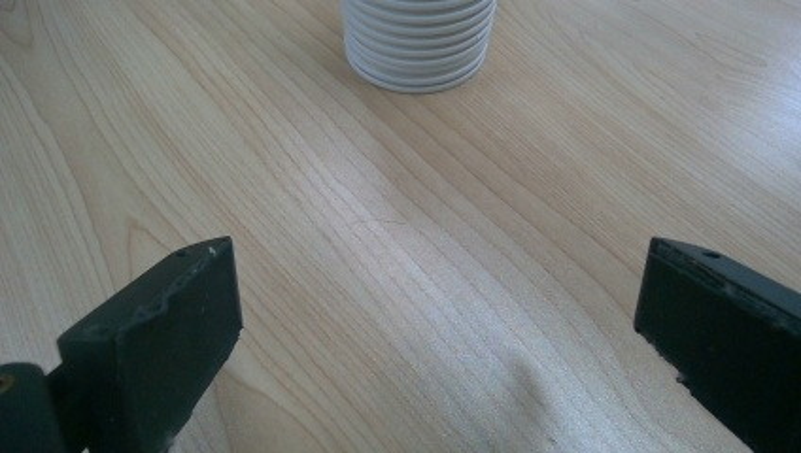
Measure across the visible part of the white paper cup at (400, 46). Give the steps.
Actual size ≈ 6.6 cm
Endpoints: (346, 46), (486, 46)
Apparent size = 486 - 346 = 140 px
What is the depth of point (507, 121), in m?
0.19
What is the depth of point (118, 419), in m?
0.06
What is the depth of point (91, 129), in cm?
18.6
